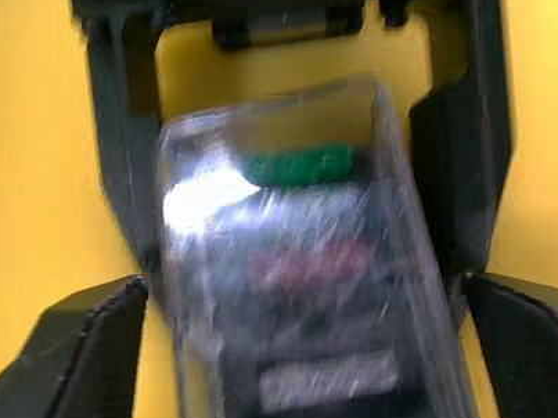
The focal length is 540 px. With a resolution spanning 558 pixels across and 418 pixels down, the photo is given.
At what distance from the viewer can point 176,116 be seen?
5.34 inches

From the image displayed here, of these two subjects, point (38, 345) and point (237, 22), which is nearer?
point (38, 345)

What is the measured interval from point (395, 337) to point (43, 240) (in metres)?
0.080

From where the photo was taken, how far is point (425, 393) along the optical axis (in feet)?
0.284

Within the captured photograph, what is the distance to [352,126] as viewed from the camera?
10.6cm

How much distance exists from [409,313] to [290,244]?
23mm

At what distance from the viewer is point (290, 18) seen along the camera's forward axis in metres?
0.133

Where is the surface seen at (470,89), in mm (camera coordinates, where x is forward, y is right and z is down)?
(108, 37, -23)

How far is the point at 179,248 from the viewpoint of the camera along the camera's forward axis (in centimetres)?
9.6

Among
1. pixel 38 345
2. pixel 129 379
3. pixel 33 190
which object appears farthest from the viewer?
pixel 33 190

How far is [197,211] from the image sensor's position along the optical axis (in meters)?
0.099

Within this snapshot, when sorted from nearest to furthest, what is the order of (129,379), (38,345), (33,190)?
(38,345) → (129,379) → (33,190)

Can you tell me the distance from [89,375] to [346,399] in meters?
0.041

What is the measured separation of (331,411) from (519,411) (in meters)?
0.030

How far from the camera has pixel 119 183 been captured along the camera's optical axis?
10.8 centimetres

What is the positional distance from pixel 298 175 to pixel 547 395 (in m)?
0.053

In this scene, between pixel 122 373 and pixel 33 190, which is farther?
pixel 33 190

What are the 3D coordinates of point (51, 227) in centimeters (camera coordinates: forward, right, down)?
(12.1, -5.2, 0.4)

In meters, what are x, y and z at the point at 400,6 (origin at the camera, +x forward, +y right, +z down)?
(0.124, 0.027, -0.045)

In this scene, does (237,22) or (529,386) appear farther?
(237,22)

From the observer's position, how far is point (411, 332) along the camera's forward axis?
0.292 feet

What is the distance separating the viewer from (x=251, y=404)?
0.088m
